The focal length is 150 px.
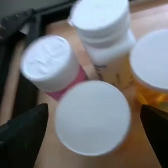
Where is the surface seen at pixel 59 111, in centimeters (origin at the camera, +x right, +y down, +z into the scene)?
(-1.5, 1.6, 9.0)

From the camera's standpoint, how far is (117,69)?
4.68 inches

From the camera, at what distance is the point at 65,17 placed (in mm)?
226

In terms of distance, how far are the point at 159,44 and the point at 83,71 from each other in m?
0.06

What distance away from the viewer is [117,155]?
0.423 feet

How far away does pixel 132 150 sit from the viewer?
12.7 cm

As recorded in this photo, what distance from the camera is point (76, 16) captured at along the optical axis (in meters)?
0.10

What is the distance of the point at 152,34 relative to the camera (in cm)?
9.6

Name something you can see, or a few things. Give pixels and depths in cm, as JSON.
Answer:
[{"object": "pinkish label", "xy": [78, 78], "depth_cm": 11.0}]

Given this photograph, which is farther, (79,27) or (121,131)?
(79,27)

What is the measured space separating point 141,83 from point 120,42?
0.03 meters

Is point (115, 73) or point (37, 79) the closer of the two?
point (37, 79)

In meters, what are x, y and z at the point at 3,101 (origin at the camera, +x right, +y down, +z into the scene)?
(-0.103, 0.022, 0.193)

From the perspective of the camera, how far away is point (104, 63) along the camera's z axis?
0.11m

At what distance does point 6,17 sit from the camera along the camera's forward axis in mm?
238

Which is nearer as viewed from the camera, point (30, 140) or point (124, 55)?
point (30, 140)

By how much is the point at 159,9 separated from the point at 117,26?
13.1 centimetres

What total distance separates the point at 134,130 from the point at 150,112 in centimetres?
4.7
